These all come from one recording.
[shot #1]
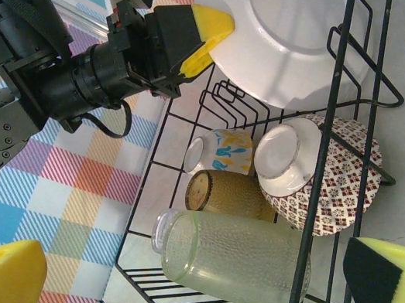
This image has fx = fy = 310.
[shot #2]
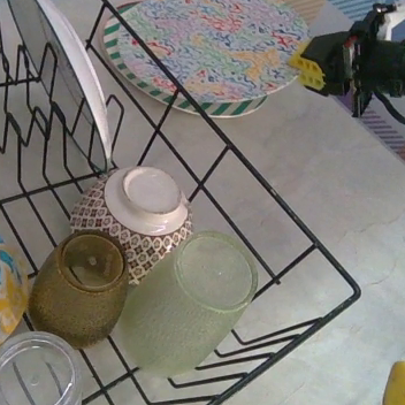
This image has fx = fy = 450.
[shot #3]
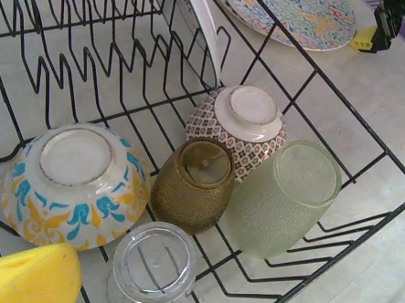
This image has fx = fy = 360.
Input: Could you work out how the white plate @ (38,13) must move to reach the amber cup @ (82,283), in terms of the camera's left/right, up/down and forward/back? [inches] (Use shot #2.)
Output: 1.8 to the right, 8.1 down, 2.5 back
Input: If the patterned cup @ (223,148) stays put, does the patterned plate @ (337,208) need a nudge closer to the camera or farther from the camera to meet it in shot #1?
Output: farther
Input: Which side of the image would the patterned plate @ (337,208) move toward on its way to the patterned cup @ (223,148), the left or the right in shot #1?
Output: left
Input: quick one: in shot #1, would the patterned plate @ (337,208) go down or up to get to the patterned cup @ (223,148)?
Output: up
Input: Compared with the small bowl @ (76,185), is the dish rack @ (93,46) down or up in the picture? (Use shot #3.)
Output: up
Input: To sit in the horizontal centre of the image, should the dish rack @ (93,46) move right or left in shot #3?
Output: right
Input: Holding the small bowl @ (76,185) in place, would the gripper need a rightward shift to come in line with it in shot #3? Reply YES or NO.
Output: NO.
